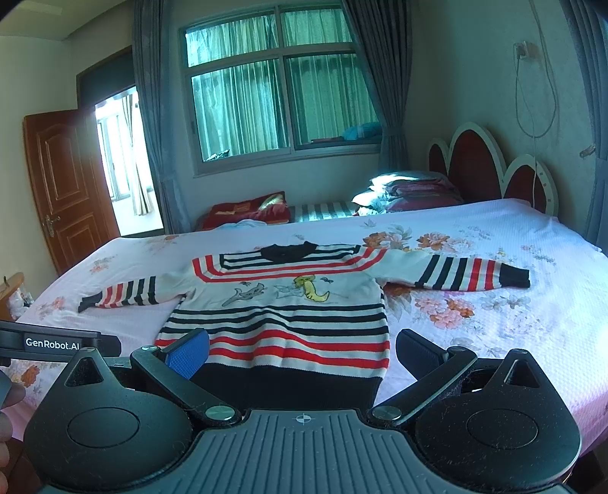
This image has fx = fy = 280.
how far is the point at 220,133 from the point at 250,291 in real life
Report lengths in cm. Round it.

217 cm

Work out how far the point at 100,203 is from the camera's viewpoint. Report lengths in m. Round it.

2.34 m

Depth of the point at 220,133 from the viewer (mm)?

2310 mm

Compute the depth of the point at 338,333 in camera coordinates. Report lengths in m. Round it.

0.47 m

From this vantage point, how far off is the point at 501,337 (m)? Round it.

0.38 m

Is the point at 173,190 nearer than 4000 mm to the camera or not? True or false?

True

